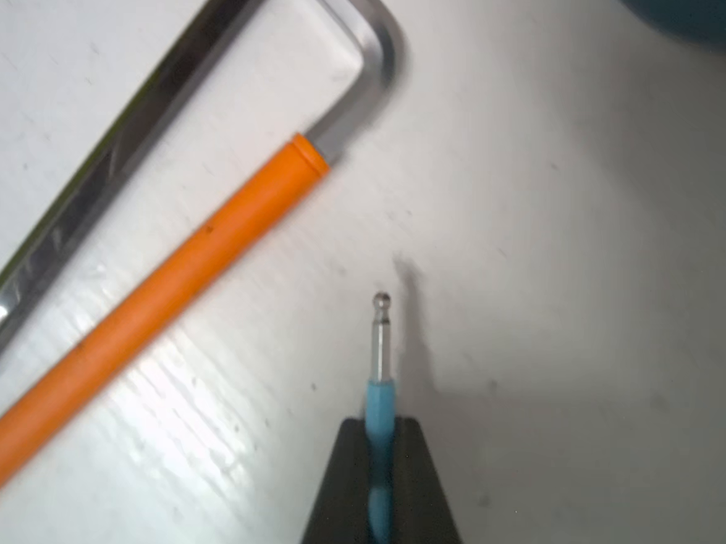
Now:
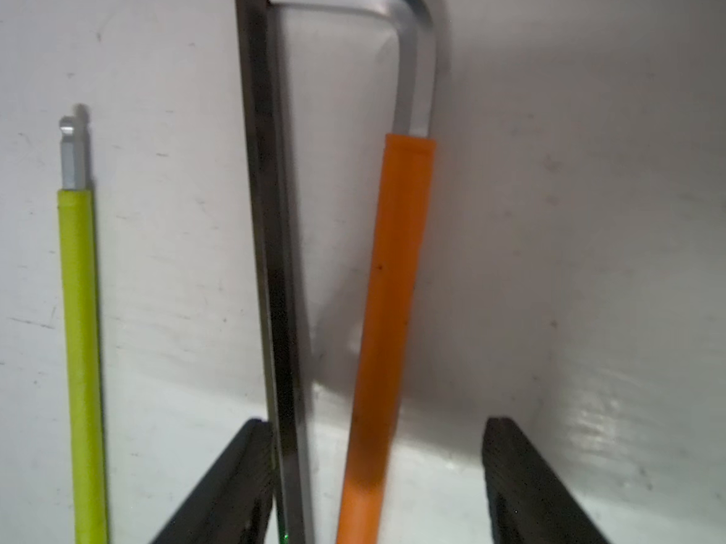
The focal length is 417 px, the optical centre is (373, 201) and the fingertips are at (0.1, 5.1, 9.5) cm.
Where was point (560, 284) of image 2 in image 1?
[339, 357]
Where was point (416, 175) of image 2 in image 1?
[296, 182]
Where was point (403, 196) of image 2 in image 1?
[272, 187]
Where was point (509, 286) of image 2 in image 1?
[301, 329]
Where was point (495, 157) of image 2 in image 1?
[363, 221]
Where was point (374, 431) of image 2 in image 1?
[89, 376]
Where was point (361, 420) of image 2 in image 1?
[86, 356]
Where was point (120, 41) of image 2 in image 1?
out of view
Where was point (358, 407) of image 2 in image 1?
[92, 342]
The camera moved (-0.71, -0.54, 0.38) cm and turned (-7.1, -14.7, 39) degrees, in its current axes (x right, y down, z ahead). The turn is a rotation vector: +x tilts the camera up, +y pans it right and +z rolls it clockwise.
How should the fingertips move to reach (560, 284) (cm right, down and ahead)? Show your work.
Same point in image 1: (339, 357)
Lens distortion: small, but non-square pixels can throw off triangulation
Depth by eye ≈ 9.5 cm
Right of the camera = (x - centre x) × depth / focal length = (560 - 373) × 9.5 / 417 = 4.3 cm
Down from the camera = (y - centre y) × depth / focal length = (284 - 201) × 9.5 / 417 = 1.9 cm
From the fingertips = (right, down, depth) - fingertips = (4.3, 1.9, 9.5) - (0.1, 5.1, 9.5) = (4.2, -3.2, 0.0) cm
If I closed now, would that point be between the fingertips? no
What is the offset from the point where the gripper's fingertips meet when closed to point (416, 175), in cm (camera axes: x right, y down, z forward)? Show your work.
Same point in image 1: (296, 182)
Lens distortion: small
With the camera's turn undone = (296, 182) rotated by (7.1, 14.7, -39) degrees = (384, 152)
Parallax in x = 384 - 416 = -32 px
Pixels from centre = 384 - 373 = 11 px
Depth = (focal length × move right - pixels from centre × move ahead) / parallax = (417 × (-0.71) - 11 × 0.38) / (-32) = (-296.07 - 4.18) / (-32) = -300.25 / (-32) = 9.4 cm
Right of the camera = (x - centre x) × depth / focal length = (416 - 373) × 9.4 / 417 = 1.0 cm
Down from the camera = (y - centre y) × depth / focal length = (175 - 201) × 9.4 / 417 = -0.6 cm
From the fingertips = (right, down, depth) - fingertips = (1.0, -0.6, 9.4) - (0.1, 5.1, 9.5) = (0.9, -5.7, -0.1) cm
If I closed now, would that point be between the fingertips? no
